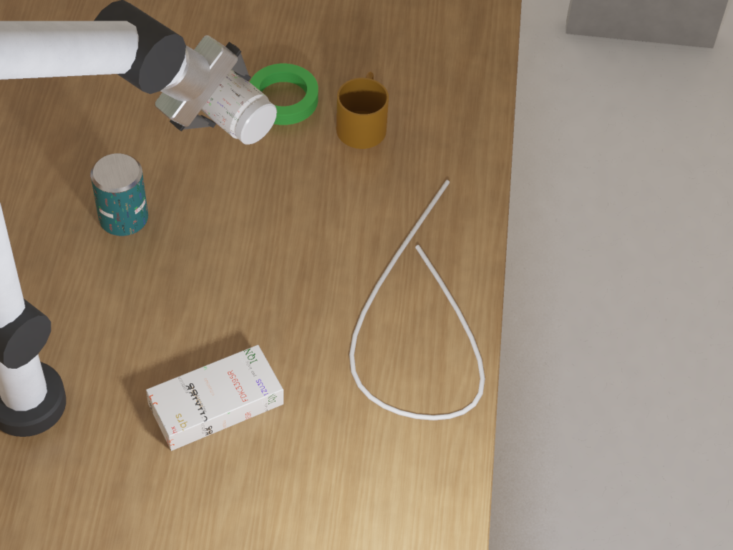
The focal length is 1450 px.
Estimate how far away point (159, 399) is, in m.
1.95
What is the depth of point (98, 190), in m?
2.08
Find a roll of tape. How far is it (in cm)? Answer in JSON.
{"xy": [293, 77], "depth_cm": 234.5}
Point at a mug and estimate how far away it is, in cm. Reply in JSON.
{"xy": [362, 112], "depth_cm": 231.8}
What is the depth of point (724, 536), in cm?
281.6
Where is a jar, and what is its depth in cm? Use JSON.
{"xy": [240, 109], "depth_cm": 193.5}
